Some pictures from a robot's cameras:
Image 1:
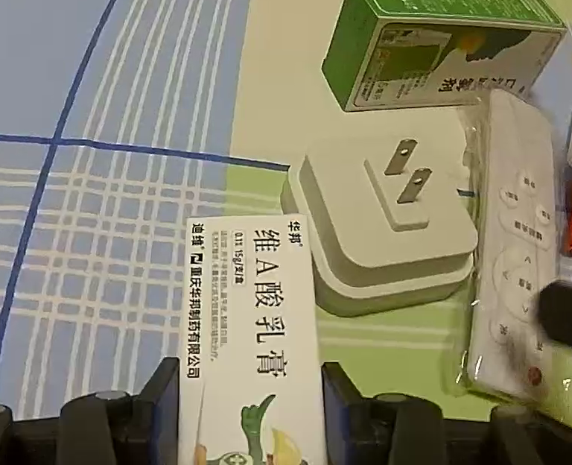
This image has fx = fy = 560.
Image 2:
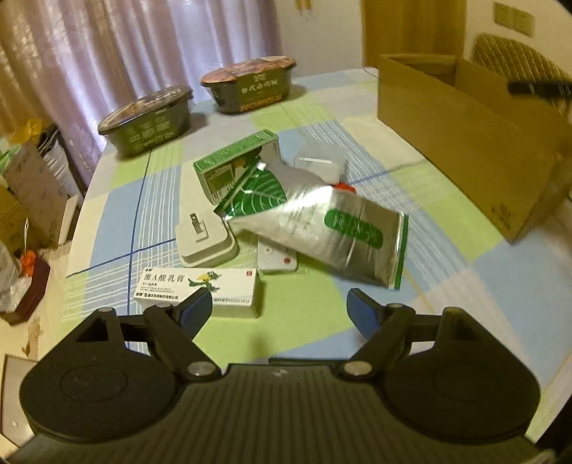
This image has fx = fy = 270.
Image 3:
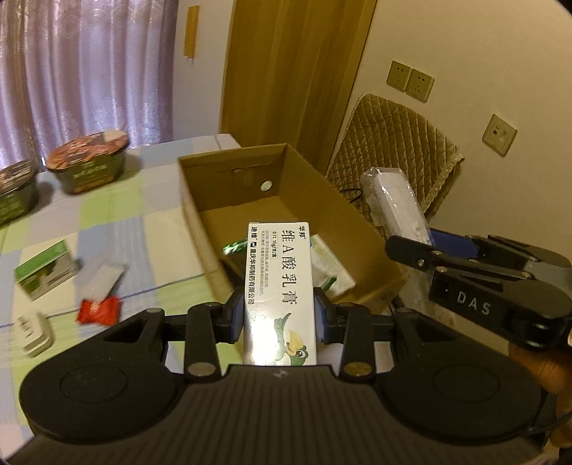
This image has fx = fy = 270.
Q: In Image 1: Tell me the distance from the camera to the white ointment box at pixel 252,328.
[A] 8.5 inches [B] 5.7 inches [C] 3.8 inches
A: [B] 5.7 inches
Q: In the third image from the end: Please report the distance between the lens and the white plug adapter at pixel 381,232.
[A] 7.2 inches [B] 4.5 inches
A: [A] 7.2 inches
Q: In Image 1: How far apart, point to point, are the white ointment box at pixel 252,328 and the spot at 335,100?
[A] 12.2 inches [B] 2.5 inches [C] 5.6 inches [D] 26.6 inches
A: [C] 5.6 inches
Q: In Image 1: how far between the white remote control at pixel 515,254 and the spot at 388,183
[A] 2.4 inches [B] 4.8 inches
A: [A] 2.4 inches
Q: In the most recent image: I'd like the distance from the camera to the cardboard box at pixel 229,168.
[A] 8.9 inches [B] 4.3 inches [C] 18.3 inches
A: [C] 18.3 inches
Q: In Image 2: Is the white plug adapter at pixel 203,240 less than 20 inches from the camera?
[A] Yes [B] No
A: [A] Yes
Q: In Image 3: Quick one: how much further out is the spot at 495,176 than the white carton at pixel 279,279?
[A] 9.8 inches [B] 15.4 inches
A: [B] 15.4 inches
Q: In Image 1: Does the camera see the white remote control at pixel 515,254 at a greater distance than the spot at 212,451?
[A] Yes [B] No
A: [A] Yes
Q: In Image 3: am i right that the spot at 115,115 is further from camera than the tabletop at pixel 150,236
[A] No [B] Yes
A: [B] Yes
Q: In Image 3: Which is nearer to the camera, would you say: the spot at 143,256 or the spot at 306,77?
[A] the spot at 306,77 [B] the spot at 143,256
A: [B] the spot at 143,256
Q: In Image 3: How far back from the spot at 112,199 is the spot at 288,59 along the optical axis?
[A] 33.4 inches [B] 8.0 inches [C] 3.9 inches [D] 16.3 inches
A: [B] 8.0 inches
